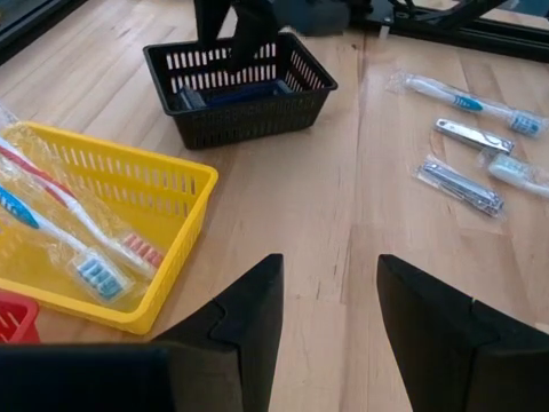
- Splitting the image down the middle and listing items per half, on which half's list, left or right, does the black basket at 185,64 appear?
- left
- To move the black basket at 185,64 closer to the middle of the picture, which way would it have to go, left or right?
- right
